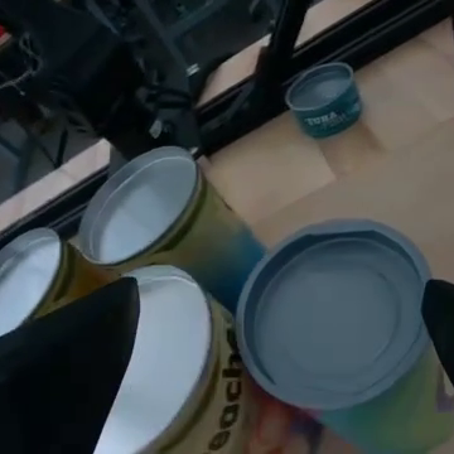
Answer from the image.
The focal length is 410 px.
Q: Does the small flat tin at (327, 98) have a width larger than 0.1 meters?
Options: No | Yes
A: No
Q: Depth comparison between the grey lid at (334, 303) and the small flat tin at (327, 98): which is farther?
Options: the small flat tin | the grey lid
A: the small flat tin
